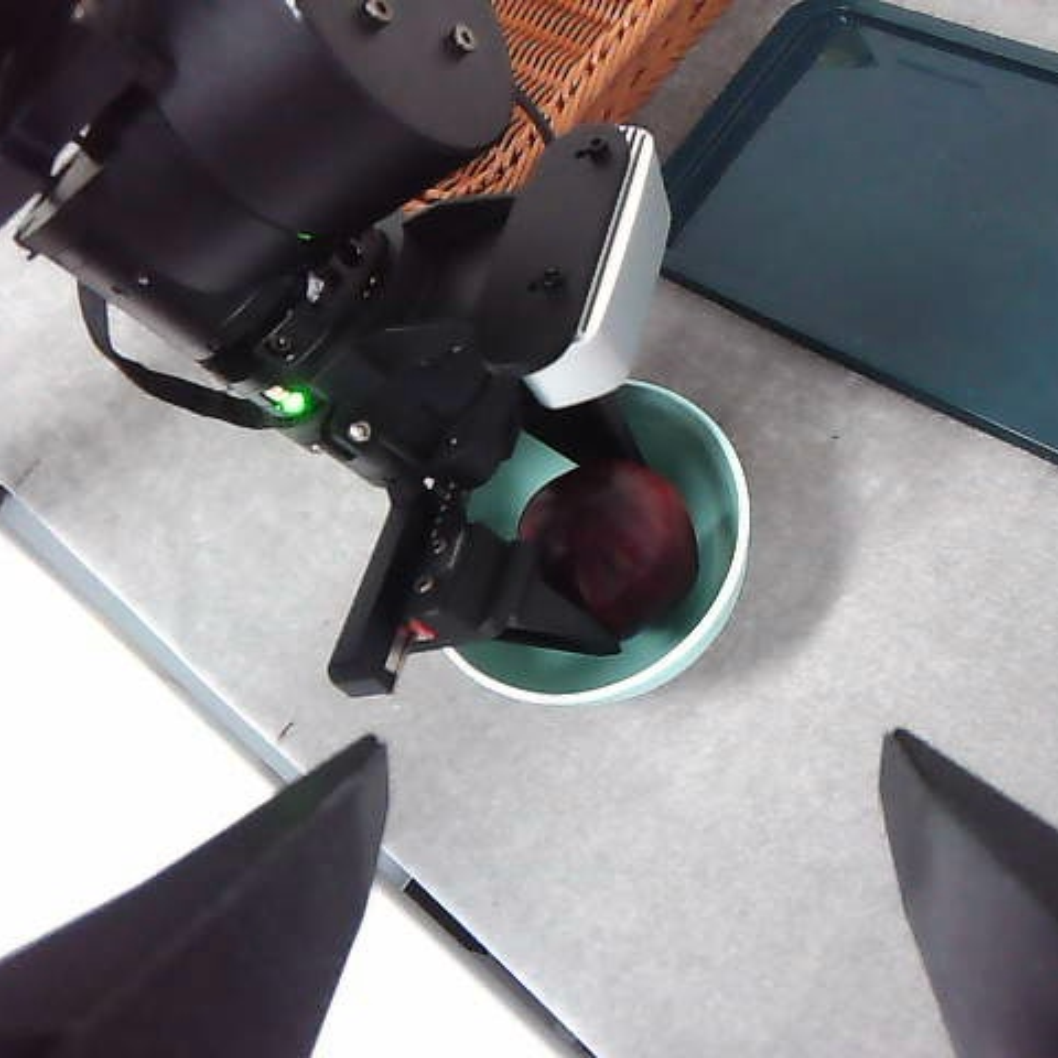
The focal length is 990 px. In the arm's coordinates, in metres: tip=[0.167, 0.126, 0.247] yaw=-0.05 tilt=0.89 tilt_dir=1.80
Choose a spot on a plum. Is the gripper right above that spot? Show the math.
Plum: at (609, 541)
Going straight down, the gripper lands at: (859, 934)
Offset right in the picture ≈ -0.058 m
Offset up in the picture ≈ 0.109 m
Picture right, in the arm's axes = (cos(yaw), sin(yaw)) = (cos(-0.05), sin(-0.05)) = (0.999, -0.050)
Picture up, in the arm's axes = (-sin(yaw), cos(yaw)) = (0.050, 0.999)
Move = offset right × picture right + offset up × picture up = -0.058 × (0.999, -0.050) + 0.109 × (0.050, 0.999) = (-0.052, 0.112) m
New position = tip + move = (0.167, 0.126) + (-0.052, 0.112) = (0.115, 0.238) m
Distance to move = √((-0.052)² + 0.112²) = 0.123 m
Lined up (within 0.02 m)? 0.123 ≥ 0.02, so no
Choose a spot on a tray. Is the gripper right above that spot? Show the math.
Tray: at (1010, 241)
Going straight down, the gripper lands at: (859, 934)
Offset right in the picture ≈ 0.085 m
Offset up in the picture ≈ 0.251 m
Picture right, in the arm's axes = (cos(yaw), sin(yaw)) = (cos(-0.05), sin(-0.05)) = (0.999, -0.050)
Picture up, in the arm's axes = (-sin(yaw), cos(yaw)) = (0.050, 0.999)
Move = offset right × picture right + offset up × picture up = 0.085 × (0.999, -0.050) + 0.251 × (0.050, 0.999) = (0.097, 0.246) m
New position = tip + move = (0.167, 0.126) + (0.097, 0.246) = (0.264, 0.372) m
Distance to move = √(0.097² + 0.246²) = 0.264 m
Lined up (within 0.02 m)? 0.264 ≥ 0.02, so no
